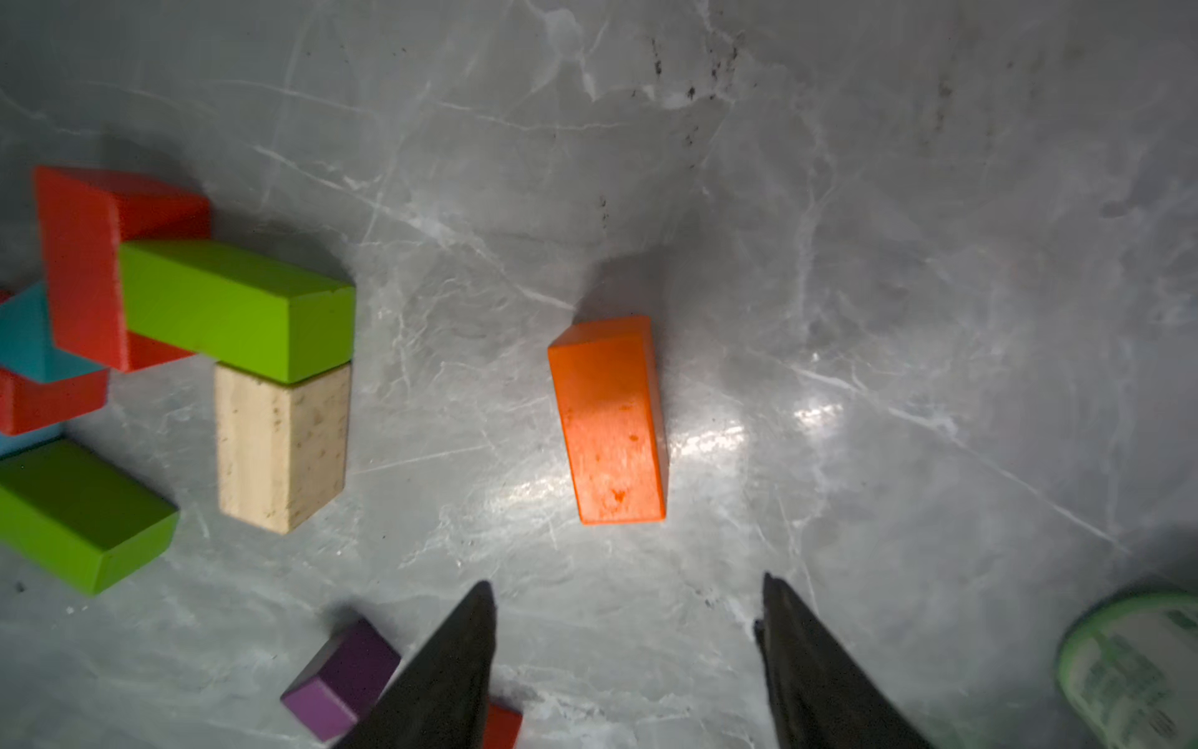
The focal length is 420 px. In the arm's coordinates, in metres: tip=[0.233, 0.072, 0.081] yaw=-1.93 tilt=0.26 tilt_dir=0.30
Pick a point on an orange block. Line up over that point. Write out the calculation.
Orange block: at (608, 421)
Where the gripper would land: (633, 495)
Error right in the image ≈ -0.008 m
Error up in the image ≈ 0.024 m
Image right, in the arm's axes = (cos(yaw), sin(yaw)) = (cos(-1.93), sin(-1.93)) = (-0.352, -0.936)
Image up, in the arm's axes = (-sin(yaw), cos(yaw)) = (0.936, -0.352)
Move = error right × image right + error up × image up = -0.008 × (-0.352, -0.936) + 0.024 × (0.936, -0.352) = (0.025, -0.001) m
Goal = tip + move = (0.233, 0.072) + (0.025, -0.001) = (0.258, 0.071) m
Distance to move = √(0.025² + (-0.001)²) = 0.025 m
Lined up before the move (within 0.02 m)? 0.025 ≥ 0.02, so no
